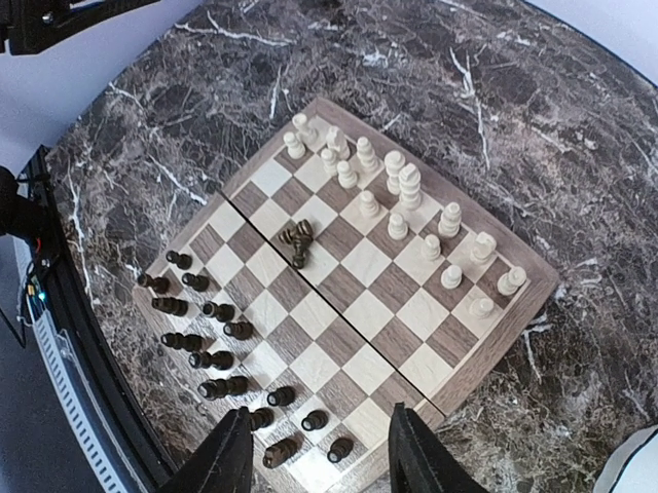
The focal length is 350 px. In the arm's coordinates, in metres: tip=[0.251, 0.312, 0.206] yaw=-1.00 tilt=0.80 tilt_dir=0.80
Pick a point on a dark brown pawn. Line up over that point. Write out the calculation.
Dark brown pawn: at (284, 449)
Spot straight below the gripper: (372, 387)
Offset right in the picture ≈ -0.064 m
Offset up in the picture ≈ -0.048 m
Picture right, in the arm's axes = (cos(yaw), sin(yaw)) = (cos(-1.00), sin(-1.00)) = (0.540, -0.841)
Picture up, in the arm's axes = (-sin(yaw), cos(yaw)) = (0.841, 0.540)
Move = offset right * picture right + offset up * picture up = -0.064 * (0.540, -0.841) + (-0.048) * (0.841, 0.540) = (-0.075, 0.028) m
New position = tip + move = (0.251, 0.312) + (-0.075, 0.028) = (0.176, 0.340) m
Length of the move = sqrt((-0.075)^2 + 0.028^2) = 0.080 m
Already lined up (within 0.02 m)? 0.080 >= 0.02, so no
